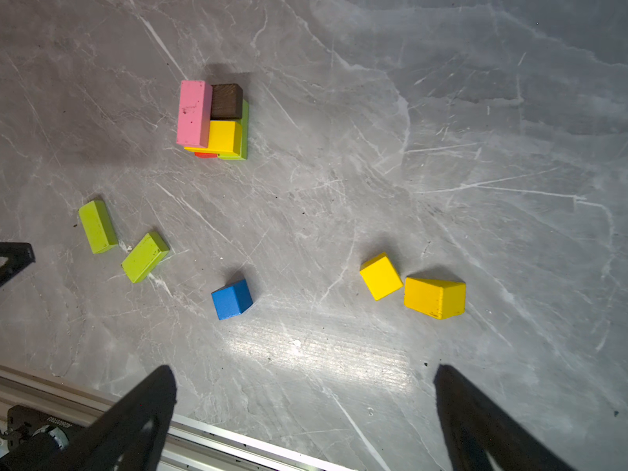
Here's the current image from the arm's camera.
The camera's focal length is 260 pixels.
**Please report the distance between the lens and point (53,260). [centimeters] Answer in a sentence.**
In this image, the depth of point (53,260) is roughly 37.3 centimeters.

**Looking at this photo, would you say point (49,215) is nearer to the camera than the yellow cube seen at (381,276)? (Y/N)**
N.

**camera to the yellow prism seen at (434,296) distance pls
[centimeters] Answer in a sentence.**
Relative to the camera, the yellow prism seen at (434,296) sits at a depth of 24.6 centimeters.

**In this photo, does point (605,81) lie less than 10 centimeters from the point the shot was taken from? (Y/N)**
N.

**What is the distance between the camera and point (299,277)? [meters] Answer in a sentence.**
In this image, the depth of point (299,277) is roughly 0.297 meters.

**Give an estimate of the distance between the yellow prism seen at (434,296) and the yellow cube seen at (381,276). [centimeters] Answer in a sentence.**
The yellow prism seen at (434,296) and the yellow cube seen at (381,276) are 5.0 centimeters apart.

